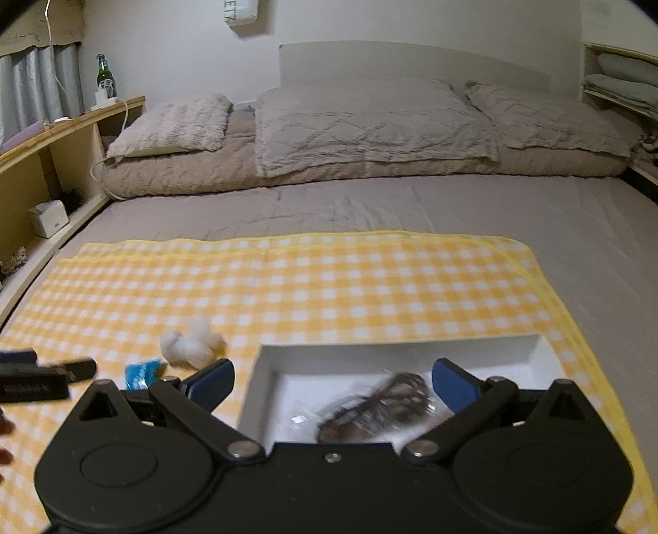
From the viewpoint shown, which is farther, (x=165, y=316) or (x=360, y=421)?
(x=165, y=316)

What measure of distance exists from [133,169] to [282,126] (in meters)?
0.458

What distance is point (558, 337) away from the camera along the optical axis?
13.00 inches

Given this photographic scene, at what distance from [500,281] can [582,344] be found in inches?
6.51

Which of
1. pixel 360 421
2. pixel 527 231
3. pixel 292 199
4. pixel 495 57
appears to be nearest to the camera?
pixel 360 421

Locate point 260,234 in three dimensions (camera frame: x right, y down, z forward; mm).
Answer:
(-143, -95, 566)

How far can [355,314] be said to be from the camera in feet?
1.288

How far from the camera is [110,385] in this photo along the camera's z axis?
7.1cm

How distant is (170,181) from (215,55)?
1.810ft

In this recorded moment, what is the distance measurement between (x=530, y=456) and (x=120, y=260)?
25.92 inches

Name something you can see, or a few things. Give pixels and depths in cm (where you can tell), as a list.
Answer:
- green bottle (105, 76)
- grey bed (535, 230): 53.8 cm
- packet (142, 372): 30.6 cm

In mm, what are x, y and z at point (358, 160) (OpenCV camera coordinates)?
(60, -320, 747)

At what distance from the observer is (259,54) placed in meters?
0.834

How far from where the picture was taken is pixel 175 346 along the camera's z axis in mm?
321

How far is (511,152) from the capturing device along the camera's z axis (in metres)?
0.750

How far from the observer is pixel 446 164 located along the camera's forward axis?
75.7cm

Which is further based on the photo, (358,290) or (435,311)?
(358,290)

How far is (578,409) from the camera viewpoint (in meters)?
0.060
